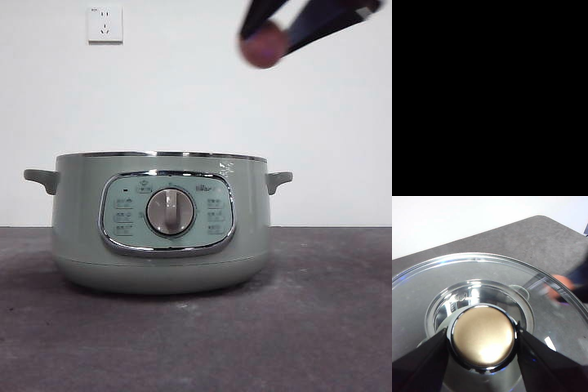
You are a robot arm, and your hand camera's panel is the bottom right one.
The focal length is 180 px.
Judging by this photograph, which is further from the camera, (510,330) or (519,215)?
(519,215)

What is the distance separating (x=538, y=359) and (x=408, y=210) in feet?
2.43

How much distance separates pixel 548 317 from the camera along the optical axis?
1.852 feet

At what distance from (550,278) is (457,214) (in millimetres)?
713

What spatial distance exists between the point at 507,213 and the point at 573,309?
888 millimetres

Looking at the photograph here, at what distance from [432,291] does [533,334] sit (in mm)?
403

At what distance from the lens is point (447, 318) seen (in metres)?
0.14

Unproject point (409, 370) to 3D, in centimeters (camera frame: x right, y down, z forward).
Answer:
(-3.2, 3.1, 7.4)

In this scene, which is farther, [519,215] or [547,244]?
[519,215]

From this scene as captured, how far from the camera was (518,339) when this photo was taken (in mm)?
115

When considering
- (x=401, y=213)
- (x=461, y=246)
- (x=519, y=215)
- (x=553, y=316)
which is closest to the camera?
(x=553, y=316)

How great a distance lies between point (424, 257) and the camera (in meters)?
0.78

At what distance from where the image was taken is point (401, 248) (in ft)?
2.43

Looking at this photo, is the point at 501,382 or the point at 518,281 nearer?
the point at 501,382

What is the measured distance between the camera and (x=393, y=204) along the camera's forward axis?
62.7cm

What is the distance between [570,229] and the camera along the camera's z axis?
100.0cm

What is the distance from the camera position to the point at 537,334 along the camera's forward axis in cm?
53.6

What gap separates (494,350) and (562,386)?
0.132ft

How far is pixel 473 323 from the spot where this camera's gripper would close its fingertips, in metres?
0.03

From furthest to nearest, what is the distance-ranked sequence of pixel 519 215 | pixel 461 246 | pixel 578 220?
pixel 578 220 > pixel 519 215 > pixel 461 246

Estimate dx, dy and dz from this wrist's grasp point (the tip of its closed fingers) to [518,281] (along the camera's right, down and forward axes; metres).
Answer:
(0.035, -0.040, 0.064)

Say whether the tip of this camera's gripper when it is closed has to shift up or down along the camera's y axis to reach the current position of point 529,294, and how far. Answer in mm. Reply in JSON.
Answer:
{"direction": "up", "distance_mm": 26}

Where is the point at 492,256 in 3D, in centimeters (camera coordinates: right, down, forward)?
(0.2, -4.2, 20.4)

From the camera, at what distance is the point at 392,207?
2.065 feet

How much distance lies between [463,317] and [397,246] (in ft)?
2.42

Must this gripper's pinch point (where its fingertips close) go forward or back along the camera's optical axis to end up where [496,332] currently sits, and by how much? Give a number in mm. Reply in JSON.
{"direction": "back", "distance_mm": 26}

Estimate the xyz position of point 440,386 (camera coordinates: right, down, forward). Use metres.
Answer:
(-0.028, 0.053, 0.106)
